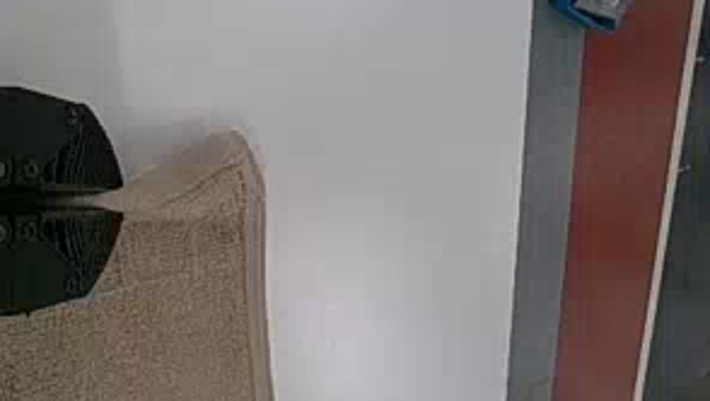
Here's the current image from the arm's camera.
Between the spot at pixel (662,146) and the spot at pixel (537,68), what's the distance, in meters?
1.119 meters
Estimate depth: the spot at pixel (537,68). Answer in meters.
1.763 meters
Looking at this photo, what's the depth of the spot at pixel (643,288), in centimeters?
273.4 centimeters
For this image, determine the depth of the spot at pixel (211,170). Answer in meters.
0.215 meters
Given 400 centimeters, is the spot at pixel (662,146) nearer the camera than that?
Yes
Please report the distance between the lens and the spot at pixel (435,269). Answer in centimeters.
34.7 centimeters
